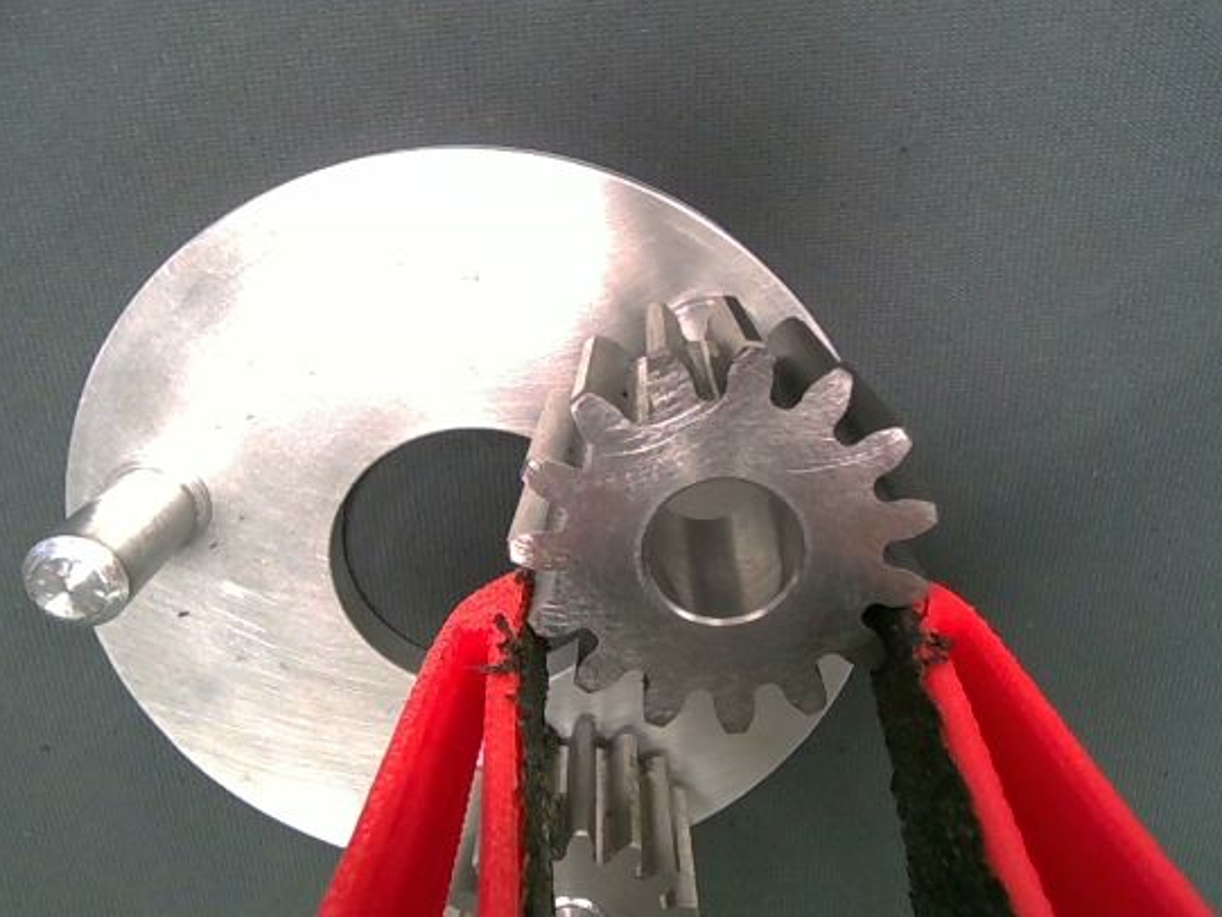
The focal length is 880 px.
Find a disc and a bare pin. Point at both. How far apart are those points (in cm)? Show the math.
Disc: at (308, 398), depth: about 13.6 cm
Bare pin: at (107, 545), depth: about 11.8 cm
Gap in the image plane: about 2.9 cm
Depth gap = 13.6 - 11.8 = 1.8 cm
Distance = sqrt(gap in the image plane^2 + depth gap^2) = sqrt(2.9^2 + 1.8^2) = 3.4 cm
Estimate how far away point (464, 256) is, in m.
0.130
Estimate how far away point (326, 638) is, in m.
0.151
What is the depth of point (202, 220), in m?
0.134
